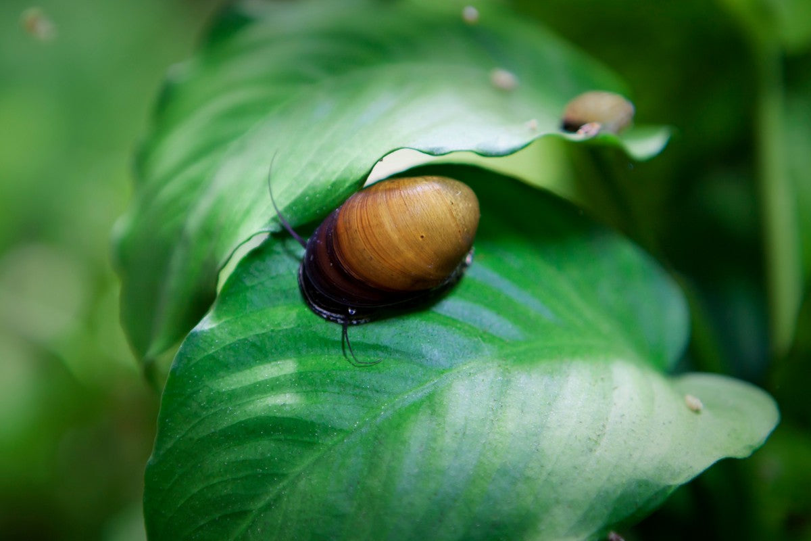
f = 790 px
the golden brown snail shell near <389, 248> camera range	0.087m
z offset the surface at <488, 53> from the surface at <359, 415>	0.040m
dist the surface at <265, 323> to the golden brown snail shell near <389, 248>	0.016m
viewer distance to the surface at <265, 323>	0.088m
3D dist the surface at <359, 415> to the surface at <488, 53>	0.066m
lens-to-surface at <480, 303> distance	0.092m
